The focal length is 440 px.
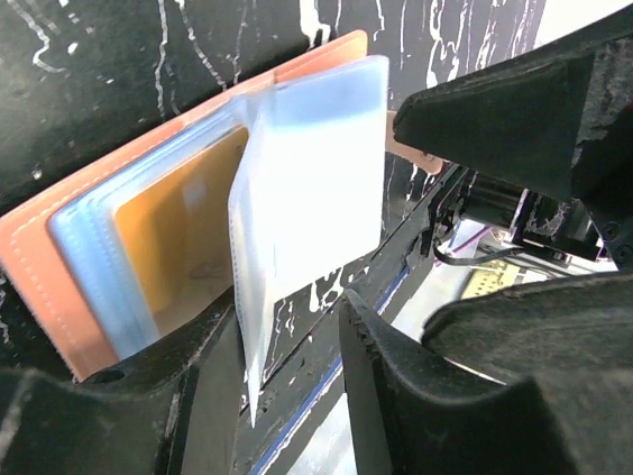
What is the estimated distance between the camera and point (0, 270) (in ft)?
0.32

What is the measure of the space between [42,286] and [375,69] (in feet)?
0.44

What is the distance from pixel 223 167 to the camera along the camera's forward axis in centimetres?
13.6

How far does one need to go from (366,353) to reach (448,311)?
0.02m

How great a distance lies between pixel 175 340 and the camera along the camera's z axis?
0.307 ft

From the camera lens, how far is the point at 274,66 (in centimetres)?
15.6

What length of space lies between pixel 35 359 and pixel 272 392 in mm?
167

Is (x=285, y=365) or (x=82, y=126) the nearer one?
(x=82, y=126)

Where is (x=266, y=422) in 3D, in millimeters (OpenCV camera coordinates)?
(-31, 113, 267)

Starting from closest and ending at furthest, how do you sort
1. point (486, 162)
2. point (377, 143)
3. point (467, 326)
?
1. point (467, 326)
2. point (486, 162)
3. point (377, 143)

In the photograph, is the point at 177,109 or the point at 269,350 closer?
the point at 177,109

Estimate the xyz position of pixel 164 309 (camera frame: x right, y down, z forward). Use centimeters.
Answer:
(-4.7, 2.2, 13.3)

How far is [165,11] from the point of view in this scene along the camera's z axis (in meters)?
0.11

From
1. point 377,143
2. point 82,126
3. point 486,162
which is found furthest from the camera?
point 377,143

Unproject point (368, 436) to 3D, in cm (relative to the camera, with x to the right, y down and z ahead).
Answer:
(1.0, 3.9, 8.6)

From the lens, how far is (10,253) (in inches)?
3.70

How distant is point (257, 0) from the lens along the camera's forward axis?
138 mm

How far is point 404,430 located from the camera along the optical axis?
6.1 cm

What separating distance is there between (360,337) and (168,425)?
1.98 inches

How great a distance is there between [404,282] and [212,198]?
318mm

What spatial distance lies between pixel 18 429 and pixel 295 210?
148mm

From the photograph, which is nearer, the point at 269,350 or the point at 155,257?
the point at 155,257

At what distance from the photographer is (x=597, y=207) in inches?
6.09
